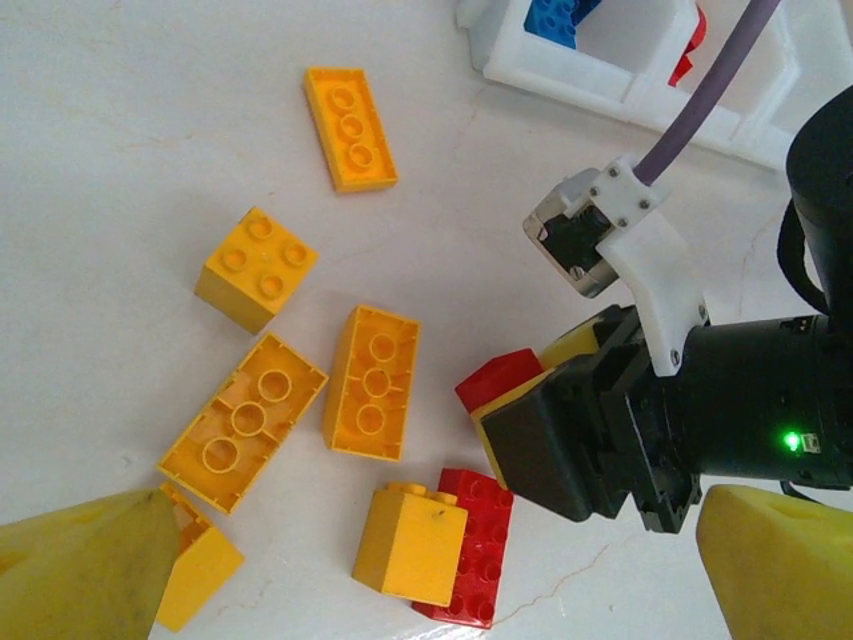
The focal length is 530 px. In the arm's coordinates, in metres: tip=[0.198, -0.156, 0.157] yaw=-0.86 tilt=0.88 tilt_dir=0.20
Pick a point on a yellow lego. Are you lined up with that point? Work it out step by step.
Yellow lego: pixel (344, 114)
Where the gripper would land if it went straight down: (257, 495)
Offset right in the image ≈ 0.026 m
Offset up in the image ≈ 0.185 m
Image right, in the arm's axes = (cos(yaw), sin(yaw)) = (cos(-0.86), sin(-0.86)) = (0.652, -0.758)
Image up, in the arm's axes = (-sin(yaw), cos(yaw)) = (0.758, 0.652)
Move = offset right × image right + offset up × image up = 0.026 × (0.652, -0.758) + 0.185 × (0.758, 0.652) = (0.157, 0.101) m
Target = tip + move = (0.198, -0.156) + (0.157, 0.101) = (0.355, -0.055) m
Length of the move = √(0.157² + 0.101²) = 0.187 m
Lined up (within 0.02 m)? 0.187 ≥ 0.02, so no
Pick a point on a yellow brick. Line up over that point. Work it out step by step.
Yellow brick: pixel (409, 547)
Where the gripper would land if it went straight down: (257, 495)
Offset right in the image ≈ 0.054 m
Offset up in the image ≈ -0.020 m
Image right, in the arm's axes = (cos(yaw), sin(yaw)) = (cos(-0.86), sin(-0.86)) = (0.652, -0.758)
Image up, in the arm's axes = (-sin(yaw), cos(yaw)) = (0.758, 0.652)
Move = offset right × image right + offset up × image up = 0.054 × (0.652, -0.758) + (-0.020) × (0.758, 0.652) = (0.020, -0.054) m
Target = tip + move = (0.198, -0.156) + (0.020, -0.054) = (0.218, -0.210) m
Length of the move = √(0.020² + (-0.054)²) = 0.058 m
Lined up to begin with (within 0.02 m)? 0.058 ≥ 0.02, so no
